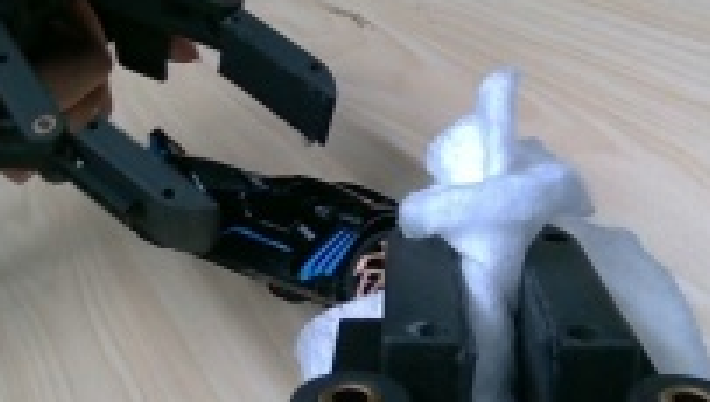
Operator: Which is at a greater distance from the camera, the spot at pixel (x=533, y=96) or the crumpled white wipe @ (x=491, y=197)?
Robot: The spot at pixel (x=533, y=96) is further away.
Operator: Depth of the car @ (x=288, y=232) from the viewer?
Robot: Close to 217 mm.
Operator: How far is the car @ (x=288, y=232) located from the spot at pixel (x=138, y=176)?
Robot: roughly 47 mm
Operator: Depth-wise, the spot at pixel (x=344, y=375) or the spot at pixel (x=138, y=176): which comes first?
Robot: I'd say the spot at pixel (x=344, y=375).
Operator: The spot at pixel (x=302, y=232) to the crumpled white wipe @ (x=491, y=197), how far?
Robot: Roughly 124 mm.
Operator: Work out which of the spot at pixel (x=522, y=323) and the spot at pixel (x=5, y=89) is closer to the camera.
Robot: Looks like the spot at pixel (x=522, y=323).
